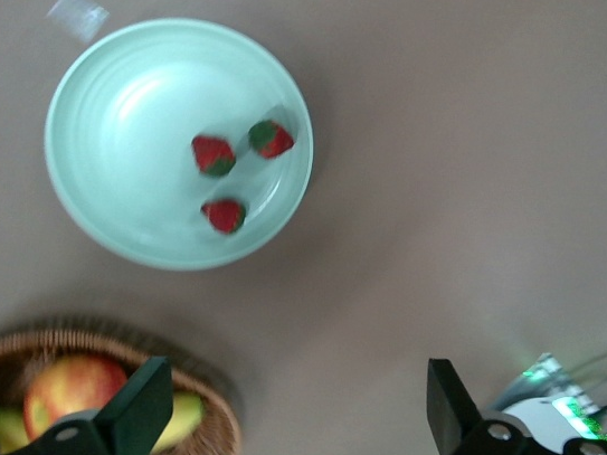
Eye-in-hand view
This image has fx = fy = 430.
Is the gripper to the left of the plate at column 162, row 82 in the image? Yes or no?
No
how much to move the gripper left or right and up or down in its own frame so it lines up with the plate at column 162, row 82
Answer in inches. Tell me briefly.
Move the gripper 5 in left and 6 in up.
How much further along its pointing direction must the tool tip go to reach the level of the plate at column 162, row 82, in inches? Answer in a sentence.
The approach depth from the fingertips to the plate at column 162, row 82 is about 7 in.
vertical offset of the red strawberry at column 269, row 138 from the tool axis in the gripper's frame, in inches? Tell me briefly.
You'd move 4 in up.
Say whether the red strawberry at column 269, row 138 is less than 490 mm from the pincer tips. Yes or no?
Yes
